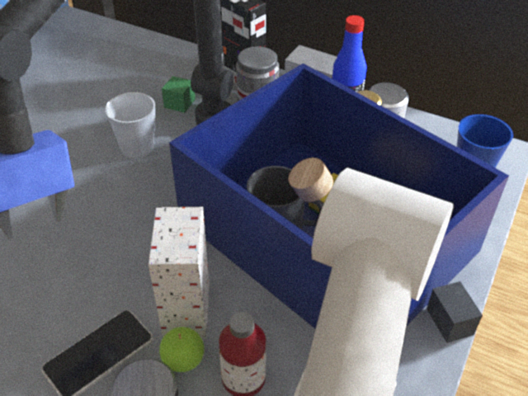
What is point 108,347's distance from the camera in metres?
0.904

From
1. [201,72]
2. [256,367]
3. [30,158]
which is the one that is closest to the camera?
[30,158]

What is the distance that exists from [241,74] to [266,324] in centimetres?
49.4

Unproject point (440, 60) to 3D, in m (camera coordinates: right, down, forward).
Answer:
(0.392, -0.306, 1.428)

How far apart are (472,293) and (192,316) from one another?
42.9 cm

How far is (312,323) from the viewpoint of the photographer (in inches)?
36.80

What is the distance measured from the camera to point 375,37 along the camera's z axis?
1466mm

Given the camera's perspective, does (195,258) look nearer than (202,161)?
Yes

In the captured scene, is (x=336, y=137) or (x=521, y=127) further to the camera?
(x=521, y=127)

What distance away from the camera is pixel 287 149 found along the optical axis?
3.964 feet

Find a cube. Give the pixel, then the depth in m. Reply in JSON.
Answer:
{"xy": [177, 94], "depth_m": 1.261}

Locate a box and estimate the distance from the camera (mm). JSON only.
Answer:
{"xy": [242, 29], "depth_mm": 1247}

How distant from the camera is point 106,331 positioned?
923mm

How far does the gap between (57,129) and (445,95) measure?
2.813 ft

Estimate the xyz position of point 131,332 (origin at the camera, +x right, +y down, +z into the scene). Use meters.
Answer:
(-0.190, 0.193, 0.922)

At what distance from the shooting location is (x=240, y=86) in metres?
1.224

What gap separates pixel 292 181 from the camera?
38.08 inches

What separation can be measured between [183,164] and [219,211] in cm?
8.9

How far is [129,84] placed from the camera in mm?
1357
